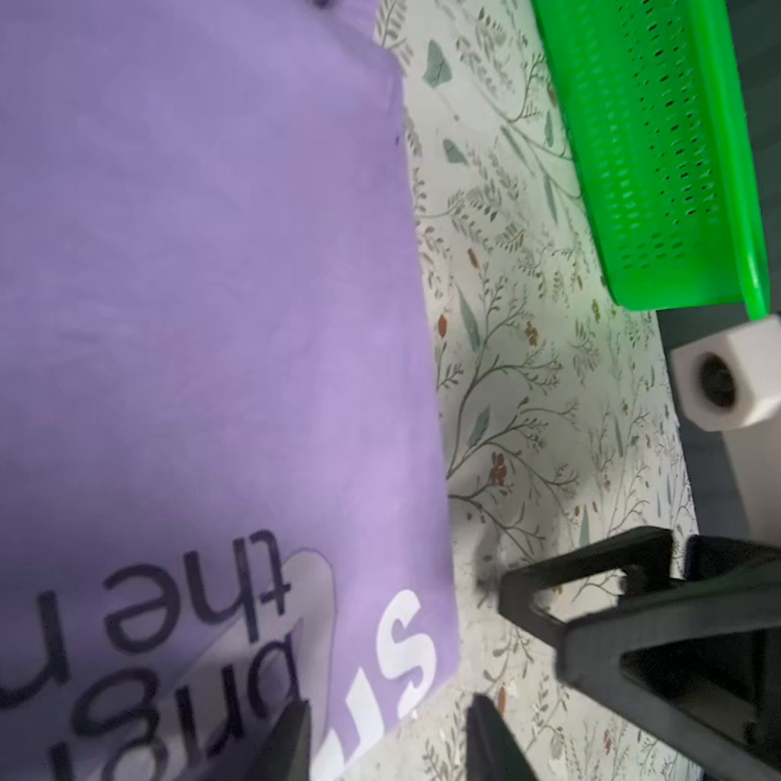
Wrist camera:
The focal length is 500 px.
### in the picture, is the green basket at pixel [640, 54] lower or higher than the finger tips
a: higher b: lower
a

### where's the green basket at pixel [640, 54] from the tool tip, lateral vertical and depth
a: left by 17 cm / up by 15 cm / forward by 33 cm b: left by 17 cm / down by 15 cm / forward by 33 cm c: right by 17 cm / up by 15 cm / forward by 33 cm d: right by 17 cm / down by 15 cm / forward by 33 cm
c

